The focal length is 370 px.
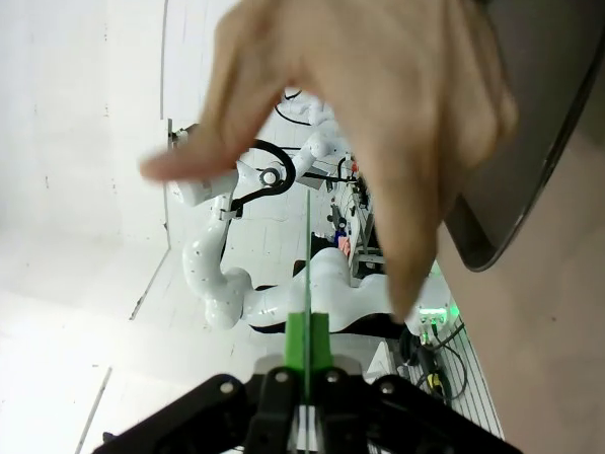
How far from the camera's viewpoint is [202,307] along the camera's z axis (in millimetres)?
3178

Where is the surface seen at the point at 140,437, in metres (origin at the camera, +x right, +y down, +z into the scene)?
(-0.039, 0.051, 0.071)

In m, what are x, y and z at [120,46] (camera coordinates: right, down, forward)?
(-1.572, -1.571, 2.588)

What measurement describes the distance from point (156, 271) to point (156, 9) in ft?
8.088

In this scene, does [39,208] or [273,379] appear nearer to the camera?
[273,379]

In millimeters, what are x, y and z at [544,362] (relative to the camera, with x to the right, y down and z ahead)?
(325, 179, 385)

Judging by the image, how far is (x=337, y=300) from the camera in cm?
92.3

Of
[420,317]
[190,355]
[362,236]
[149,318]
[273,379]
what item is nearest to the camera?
[273,379]

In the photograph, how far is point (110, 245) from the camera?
361.2 centimetres

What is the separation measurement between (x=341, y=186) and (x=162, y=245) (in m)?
2.108

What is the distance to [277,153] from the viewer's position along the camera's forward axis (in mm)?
803

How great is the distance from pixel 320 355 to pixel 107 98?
3468 millimetres

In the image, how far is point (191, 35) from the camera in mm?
2588

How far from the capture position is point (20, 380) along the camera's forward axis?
2109 millimetres

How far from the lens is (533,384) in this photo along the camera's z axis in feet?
1.302

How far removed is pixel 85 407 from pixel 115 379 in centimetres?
34.9

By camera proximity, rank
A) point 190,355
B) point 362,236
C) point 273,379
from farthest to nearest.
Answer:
point 190,355
point 362,236
point 273,379

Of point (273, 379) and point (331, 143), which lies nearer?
point (273, 379)

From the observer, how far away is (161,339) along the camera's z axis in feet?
9.196

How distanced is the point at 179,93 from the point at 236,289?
2.400 meters

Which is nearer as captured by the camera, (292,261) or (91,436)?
(91,436)

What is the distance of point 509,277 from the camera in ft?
1.665

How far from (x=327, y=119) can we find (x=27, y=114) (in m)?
3.057
